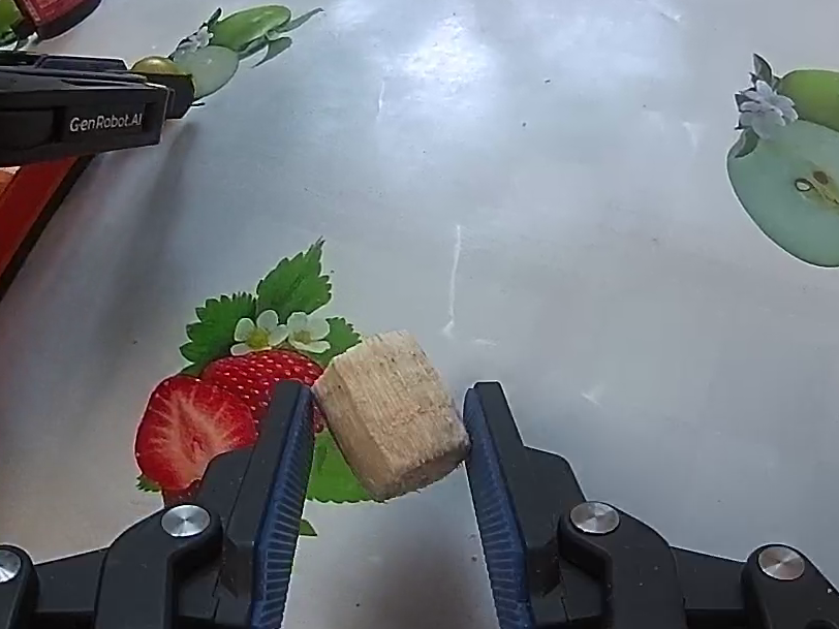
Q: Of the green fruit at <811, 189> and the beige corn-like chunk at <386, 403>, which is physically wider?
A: the green fruit
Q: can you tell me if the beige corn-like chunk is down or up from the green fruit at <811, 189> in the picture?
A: down
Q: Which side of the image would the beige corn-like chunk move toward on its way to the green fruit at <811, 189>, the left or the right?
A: right
